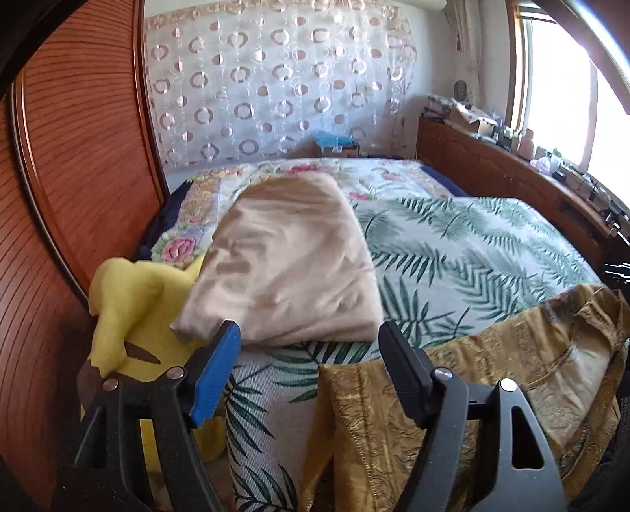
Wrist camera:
**Question:** For this photo, is the spot at x=446, y=277 or the spot at x=415, y=102 closer to the camera?
**Answer:** The closer one is the spot at x=446, y=277.

**Question:** Checking: how far is the spot at x=292, y=401 from my camera right now in cm?
**Answer:** It's about 15.0 centimetres away.

**Question:** camera to the spot at x=452, y=150 distance pls
[cm]
**Answer:** Close to 149.8 centimetres.

**Question:** how much further is the spot at x=414, y=71 than the spot at x=456, y=221 from the cam
[cm]
**Answer:** Just about 109.8 centimetres.

**Question:** How far away does the spot at x=373, y=178 sit from the point where this was shot in cm?
**Answer:** Around 110.6 centimetres.

